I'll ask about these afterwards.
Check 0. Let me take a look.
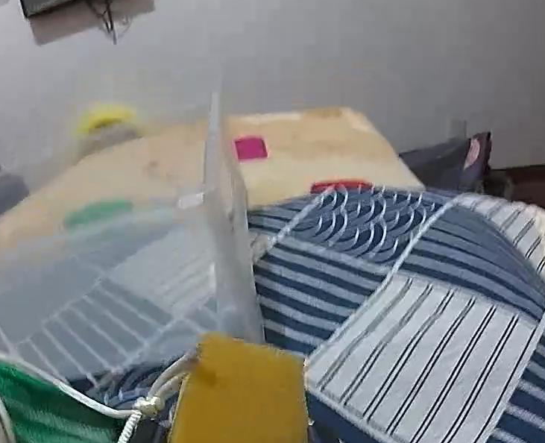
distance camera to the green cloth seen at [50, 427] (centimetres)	12.1
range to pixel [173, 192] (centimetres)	31.5
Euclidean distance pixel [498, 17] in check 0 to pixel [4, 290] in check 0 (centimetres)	188.7
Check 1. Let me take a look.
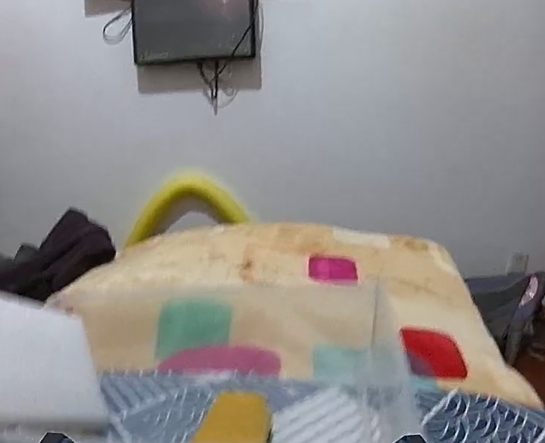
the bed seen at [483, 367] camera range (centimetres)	55.1
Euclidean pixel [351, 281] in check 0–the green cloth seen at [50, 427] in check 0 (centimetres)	14.6
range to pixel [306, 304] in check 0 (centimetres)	20.8
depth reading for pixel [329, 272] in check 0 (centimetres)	22.4
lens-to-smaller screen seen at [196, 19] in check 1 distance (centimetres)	138.1
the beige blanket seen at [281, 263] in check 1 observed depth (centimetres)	80.6
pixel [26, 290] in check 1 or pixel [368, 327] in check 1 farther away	pixel [26, 290] in check 1
